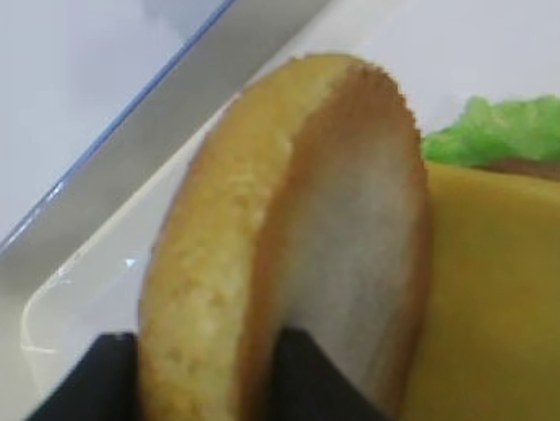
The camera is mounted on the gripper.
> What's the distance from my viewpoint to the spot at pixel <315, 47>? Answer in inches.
9.8 inches.
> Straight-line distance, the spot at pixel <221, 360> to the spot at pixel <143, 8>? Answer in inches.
8.7 inches.
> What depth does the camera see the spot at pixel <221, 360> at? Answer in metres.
0.101 metres.
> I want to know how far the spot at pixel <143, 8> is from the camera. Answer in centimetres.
29.6 centimetres.
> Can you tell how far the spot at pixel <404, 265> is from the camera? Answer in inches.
6.3 inches.
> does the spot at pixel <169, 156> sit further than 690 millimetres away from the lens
Nope.
